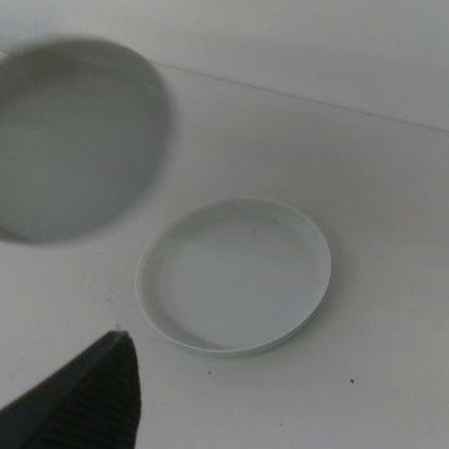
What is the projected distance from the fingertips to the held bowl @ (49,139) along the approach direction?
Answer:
32.6 centimeters
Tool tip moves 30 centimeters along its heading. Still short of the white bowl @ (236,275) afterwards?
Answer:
yes
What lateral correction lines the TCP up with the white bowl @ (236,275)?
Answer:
left by 5.1 centimeters
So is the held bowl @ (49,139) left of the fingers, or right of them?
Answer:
left
